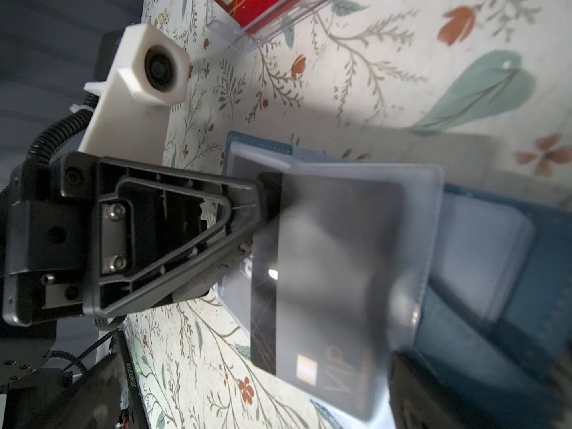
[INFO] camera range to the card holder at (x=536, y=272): 7 centimeters.
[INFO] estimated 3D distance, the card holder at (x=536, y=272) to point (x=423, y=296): 3 centimeters.
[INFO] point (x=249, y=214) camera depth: 10 centimeters.
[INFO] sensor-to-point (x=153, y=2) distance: 40 centimeters.
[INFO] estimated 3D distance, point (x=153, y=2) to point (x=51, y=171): 43 centimeters.
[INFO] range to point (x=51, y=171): 11 centimeters.
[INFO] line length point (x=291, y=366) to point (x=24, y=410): 36 centimeters.
